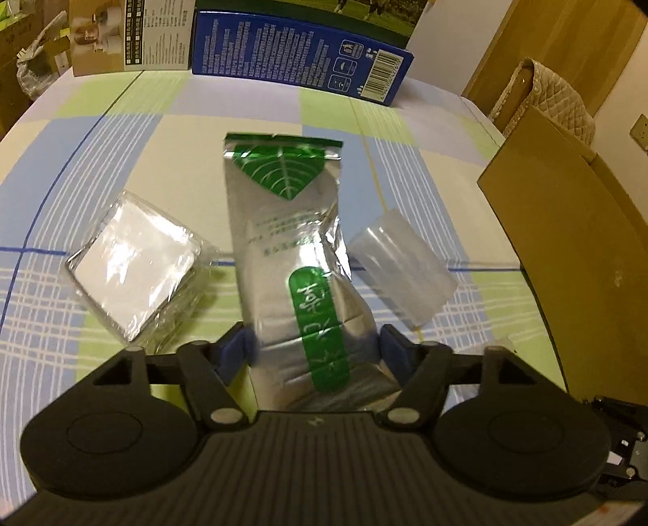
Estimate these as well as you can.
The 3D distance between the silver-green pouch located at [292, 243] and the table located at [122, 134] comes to 21.9 centimeters.
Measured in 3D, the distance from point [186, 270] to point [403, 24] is 37.4 centimeters.
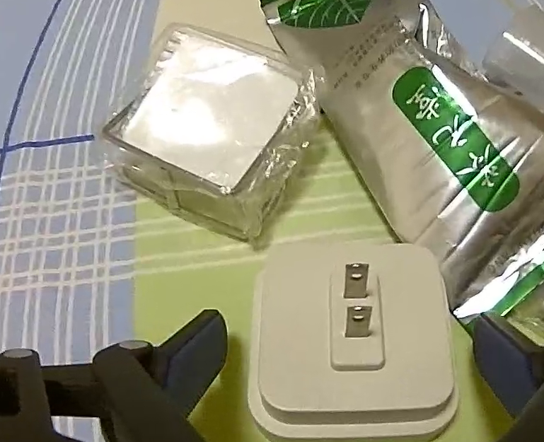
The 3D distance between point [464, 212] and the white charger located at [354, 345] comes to 6.8 centimeters.
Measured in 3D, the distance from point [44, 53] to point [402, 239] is 22.4 centimeters.
